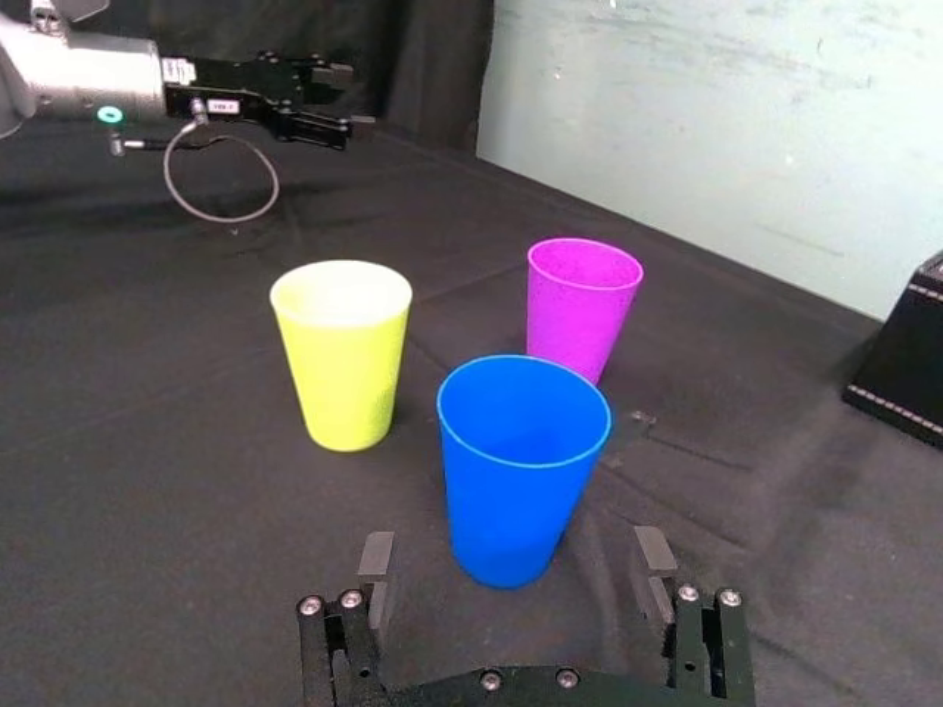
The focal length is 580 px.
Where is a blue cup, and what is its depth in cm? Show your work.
Position in the image: (525, 423)
Edges: (457, 559), (547, 361)
Size in pixels = √((547 - 457)² + (559 - 361)²) = 217 px
True size ≈ 9.1 cm
Depth = focal length × true size / size in pixels = 580 × 9.1 / 217 = 24.3 cm
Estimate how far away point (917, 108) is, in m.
0.611
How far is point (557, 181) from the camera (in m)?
1.012
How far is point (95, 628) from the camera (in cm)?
21.3
